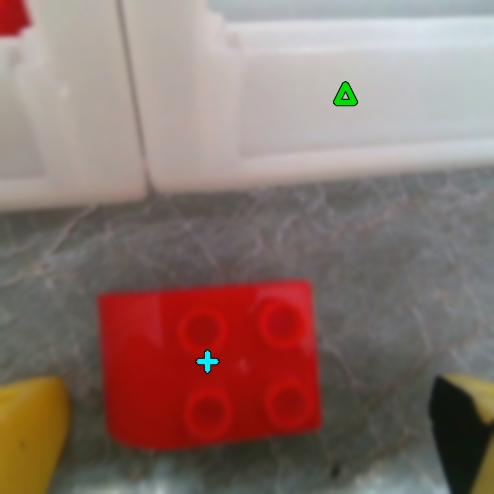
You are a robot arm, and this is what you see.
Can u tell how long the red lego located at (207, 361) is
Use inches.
1.8 in

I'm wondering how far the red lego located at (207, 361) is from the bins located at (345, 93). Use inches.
2.2 in

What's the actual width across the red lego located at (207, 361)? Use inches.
1.2 in

